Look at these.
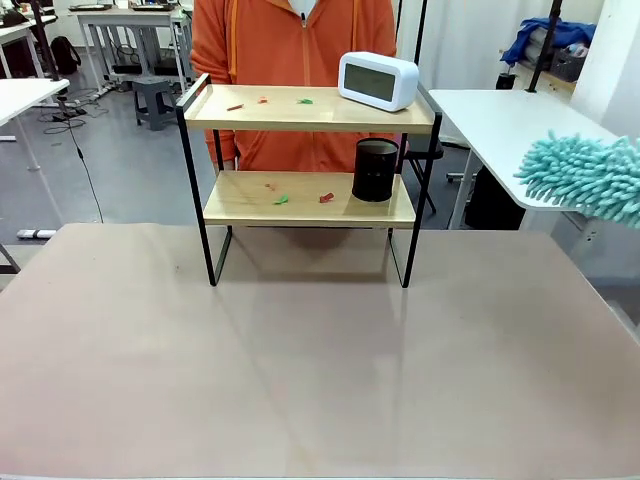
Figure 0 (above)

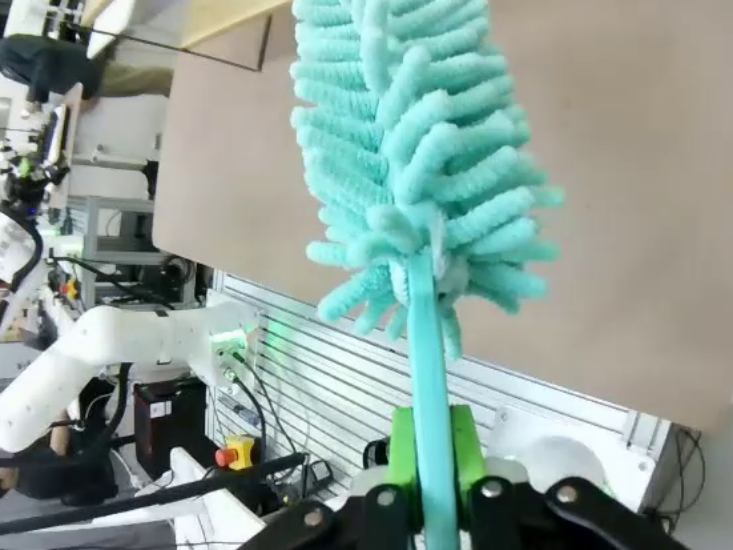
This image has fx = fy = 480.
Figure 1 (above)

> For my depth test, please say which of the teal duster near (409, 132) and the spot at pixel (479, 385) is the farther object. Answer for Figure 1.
The spot at pixel (479, 385).
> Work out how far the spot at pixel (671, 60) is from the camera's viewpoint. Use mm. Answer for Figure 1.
369 millimeters.
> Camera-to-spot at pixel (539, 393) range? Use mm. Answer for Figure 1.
596 millimeters.
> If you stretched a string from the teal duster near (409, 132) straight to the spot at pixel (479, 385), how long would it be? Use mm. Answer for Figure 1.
578 millimeters.
